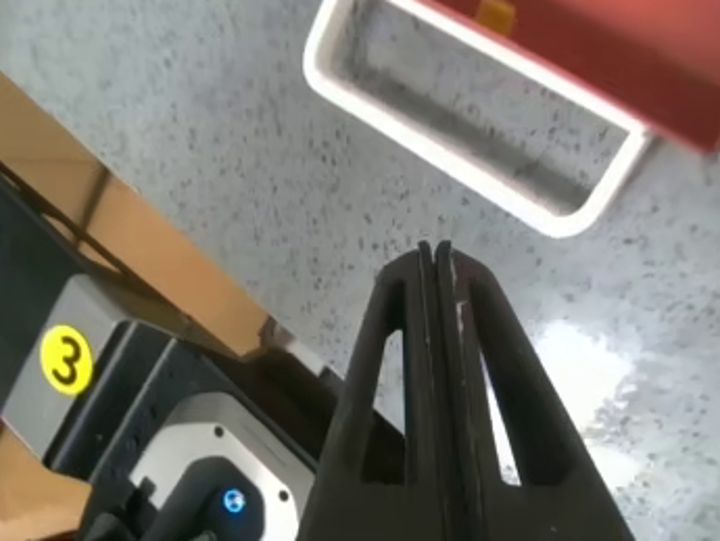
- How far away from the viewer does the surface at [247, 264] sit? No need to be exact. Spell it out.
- three hundred seventy-eight millimetres
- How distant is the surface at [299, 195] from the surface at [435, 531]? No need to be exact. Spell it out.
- two hundred ninety-six millimetres
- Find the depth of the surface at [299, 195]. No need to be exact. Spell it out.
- three hundred fifty-six millimetres
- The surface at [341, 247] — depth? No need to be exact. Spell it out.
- three hundred forty-eight millimetres
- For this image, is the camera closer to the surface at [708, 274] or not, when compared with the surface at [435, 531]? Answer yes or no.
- no
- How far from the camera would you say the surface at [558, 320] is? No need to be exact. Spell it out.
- two hundred ninety-nine millimetres
